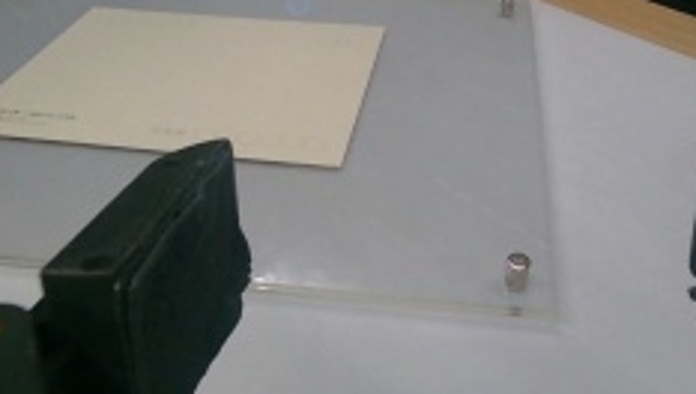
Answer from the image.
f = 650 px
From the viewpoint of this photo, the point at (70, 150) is 29.7 cm away.
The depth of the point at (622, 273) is 23.4 cm.
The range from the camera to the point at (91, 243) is 7.1 cm.
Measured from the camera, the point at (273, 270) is 24.0 cm away.
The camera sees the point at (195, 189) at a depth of 8.3 cm.
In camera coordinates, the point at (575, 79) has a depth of 33.7 cm.
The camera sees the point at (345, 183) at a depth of 27.6 cm.
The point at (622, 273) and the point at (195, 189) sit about 19.5 cm from each other.
